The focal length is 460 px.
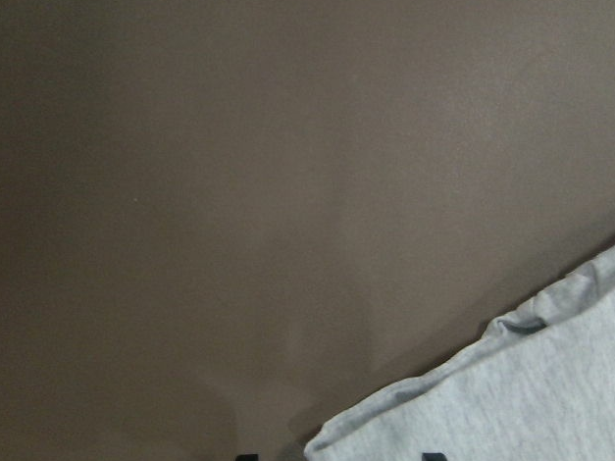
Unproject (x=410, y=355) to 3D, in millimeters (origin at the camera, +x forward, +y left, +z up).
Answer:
(181, -41, -50)

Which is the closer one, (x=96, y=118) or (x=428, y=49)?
(x=96, y=118)

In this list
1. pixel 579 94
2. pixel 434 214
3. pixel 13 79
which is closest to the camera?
pixel 13 79

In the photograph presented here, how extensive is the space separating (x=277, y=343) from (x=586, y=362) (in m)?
0.12

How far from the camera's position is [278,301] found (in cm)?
16.8

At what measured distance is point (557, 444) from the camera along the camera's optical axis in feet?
0.58

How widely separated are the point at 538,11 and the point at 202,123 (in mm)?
159

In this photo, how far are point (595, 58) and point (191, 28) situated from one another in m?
0.18

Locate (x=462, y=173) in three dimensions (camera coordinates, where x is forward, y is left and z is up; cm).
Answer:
(19.0, -6.5, 2.4)

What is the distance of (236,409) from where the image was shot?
0.16 m

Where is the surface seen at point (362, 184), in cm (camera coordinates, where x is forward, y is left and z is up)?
(17.9, -2.2, 1.8)

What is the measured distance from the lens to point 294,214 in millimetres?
172

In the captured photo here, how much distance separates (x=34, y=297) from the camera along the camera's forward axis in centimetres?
14.9

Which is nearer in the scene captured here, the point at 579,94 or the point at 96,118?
the point at 96,118

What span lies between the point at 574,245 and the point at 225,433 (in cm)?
16.7

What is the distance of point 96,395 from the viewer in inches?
5.96

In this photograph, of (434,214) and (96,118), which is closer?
(96,118)

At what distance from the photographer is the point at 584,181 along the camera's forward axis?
0.21m

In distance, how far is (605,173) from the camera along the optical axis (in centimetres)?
20.9

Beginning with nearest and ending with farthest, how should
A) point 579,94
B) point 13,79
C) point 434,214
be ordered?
point 13,79, point 434,214, point 579,94

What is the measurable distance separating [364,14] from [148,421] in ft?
0.57

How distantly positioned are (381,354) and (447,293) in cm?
3.7

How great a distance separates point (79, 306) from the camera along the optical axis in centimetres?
15.2
